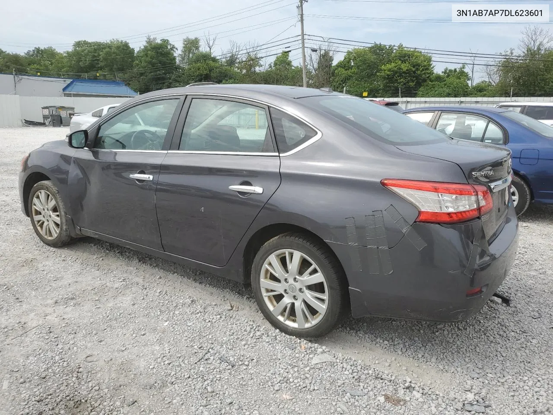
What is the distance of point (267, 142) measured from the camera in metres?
2.85

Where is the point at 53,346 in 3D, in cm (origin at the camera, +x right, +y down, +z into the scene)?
(-143, 90, 275)

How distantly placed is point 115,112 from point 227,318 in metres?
2.10

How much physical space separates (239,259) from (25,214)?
3.04 m

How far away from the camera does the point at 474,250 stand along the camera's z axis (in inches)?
88.5

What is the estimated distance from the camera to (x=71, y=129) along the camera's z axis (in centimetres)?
1414

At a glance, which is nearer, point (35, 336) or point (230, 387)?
point (230, 387)

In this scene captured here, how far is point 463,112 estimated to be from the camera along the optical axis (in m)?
6.19

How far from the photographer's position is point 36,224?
14.9 ft

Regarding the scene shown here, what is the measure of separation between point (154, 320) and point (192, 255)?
0.54 metres

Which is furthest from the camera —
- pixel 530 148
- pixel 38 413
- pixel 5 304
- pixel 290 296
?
pixel 530 148

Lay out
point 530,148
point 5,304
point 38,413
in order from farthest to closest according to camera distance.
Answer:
1. point 530,148
2. point 5,304
3. point 38,413

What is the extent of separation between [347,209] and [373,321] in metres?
1.12

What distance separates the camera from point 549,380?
2408 millimetres

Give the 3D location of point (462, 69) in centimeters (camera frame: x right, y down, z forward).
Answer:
(3091, -2292, 7131)

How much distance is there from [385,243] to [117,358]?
69.7 inches

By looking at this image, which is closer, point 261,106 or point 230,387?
point 230,387

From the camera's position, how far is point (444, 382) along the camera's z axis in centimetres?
243

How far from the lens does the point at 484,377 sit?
8.07 ft

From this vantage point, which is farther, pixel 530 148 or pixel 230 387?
pixel 530 148

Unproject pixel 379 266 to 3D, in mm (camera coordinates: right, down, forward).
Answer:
(571, 328, 2363)

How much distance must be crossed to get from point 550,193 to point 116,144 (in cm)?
510

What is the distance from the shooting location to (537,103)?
962cm
